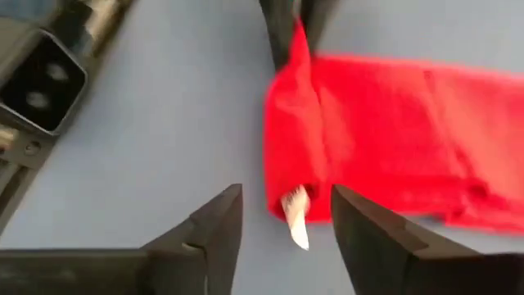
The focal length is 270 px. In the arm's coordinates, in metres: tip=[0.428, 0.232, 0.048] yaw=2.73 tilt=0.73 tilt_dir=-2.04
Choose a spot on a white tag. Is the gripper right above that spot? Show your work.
White tag: pixel (295, 215)
Going straight down, the gripper lands at: (279, 206)
Gap right in the picture ≈ 0.008 m
Gap up in the picture ≈ -0.005 m
Picture right, in the arm's axes = (cos(yaw), sin(yaw)) = (cos(2.73), sin(2.73)) = (-0.916, 0.400)
Picture up, in the arm's axes = (-sin(yaw), cos(yaw)) = (-0.400, -0.916)
Move = gap right × picture right + gap up × picture up = 0.008 × (-0.916, 0.400) + (-0.005) × (-0.400, -0.916) = (-0.005, 0.008) m
Goal = tip + move = (0.428, 0.232) + (-0.005, 0.008) = (0.423, 0.240) m
Length of the move = √((-0.005)² + 0.008²) = 0.009 m
Lined up (within 0.02 m)? 0.009 < 0.02, so yes
